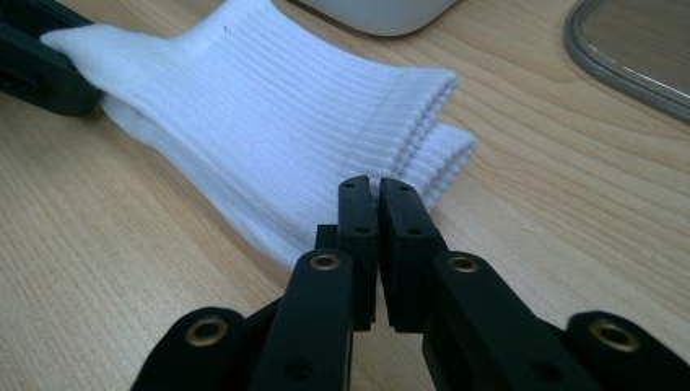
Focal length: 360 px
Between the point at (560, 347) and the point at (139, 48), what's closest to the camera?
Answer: The point at (560, 347).
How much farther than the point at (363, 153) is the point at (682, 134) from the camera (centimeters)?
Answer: Roughly 2.5 centimeters.
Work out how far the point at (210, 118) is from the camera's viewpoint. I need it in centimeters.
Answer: Roughly 14.6 centimeters.
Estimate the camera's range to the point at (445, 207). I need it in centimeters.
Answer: Roughly 13.2 centimeters.
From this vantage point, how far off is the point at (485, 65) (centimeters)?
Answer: Roughly 17.1 centimeters.
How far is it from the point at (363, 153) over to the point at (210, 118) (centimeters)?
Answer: Roughly 6.8 centimeters.
